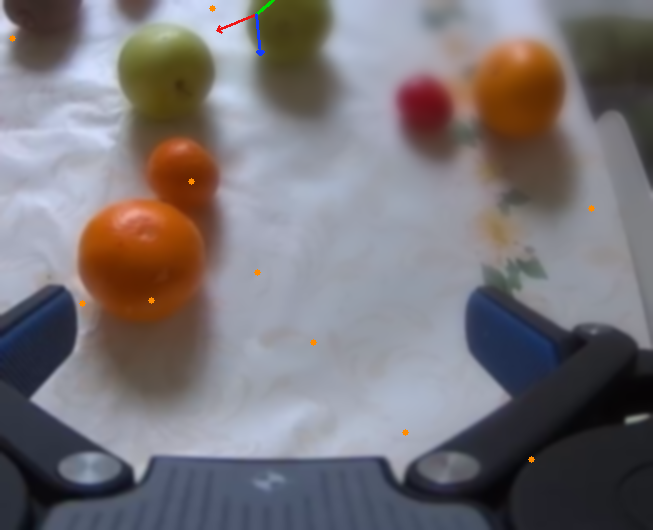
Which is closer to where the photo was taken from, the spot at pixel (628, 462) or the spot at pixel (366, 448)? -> The spot at pixel (628, 462) is closest.
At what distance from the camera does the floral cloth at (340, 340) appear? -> The floral cloth at (340, 340) sits about 11.3 inches away.
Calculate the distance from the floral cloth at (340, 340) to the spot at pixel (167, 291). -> The distance is about 3.3 inches.
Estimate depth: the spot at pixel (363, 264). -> Roughly 12.0 inches.
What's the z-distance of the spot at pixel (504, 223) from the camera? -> Maybe 12.7 inches.
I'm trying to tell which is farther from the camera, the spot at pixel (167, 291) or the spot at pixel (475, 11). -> The spot at pixel (475, 11) is the farther one.
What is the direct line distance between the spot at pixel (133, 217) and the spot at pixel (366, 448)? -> Around 5.7 inches, point to point.
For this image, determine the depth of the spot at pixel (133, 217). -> It's 10.1 inches away.
